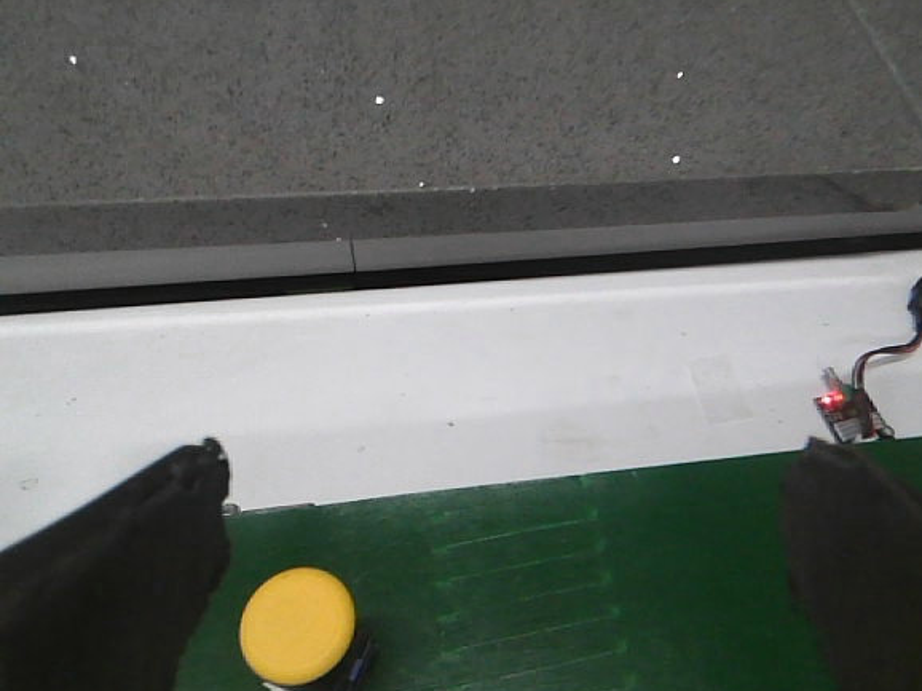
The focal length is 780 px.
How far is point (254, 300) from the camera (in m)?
0.515
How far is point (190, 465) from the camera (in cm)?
9.3
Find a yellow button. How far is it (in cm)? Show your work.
Pixel: (295, 632)
Endpoints: (240, 627), (353, 627)
Size in pixels = 353 − 240 = 113 px
Real size ≈ 3.4 cm
Distance = focal length × real size / size in pixels = 780 × 3.4 / 113 = 23.5 cm
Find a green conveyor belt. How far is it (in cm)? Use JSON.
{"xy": [608, 600], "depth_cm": 34.6}
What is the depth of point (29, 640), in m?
0.063
